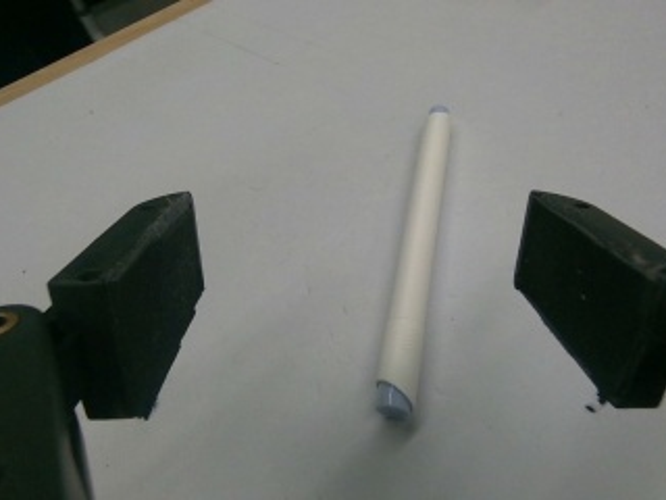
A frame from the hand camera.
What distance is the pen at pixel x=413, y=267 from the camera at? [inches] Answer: 6.6 inches
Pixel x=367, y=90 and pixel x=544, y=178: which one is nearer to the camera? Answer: pixel x=544, y=178
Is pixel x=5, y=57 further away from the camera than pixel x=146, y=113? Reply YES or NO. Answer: YES
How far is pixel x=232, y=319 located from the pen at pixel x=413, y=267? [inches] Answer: 2.8 inches
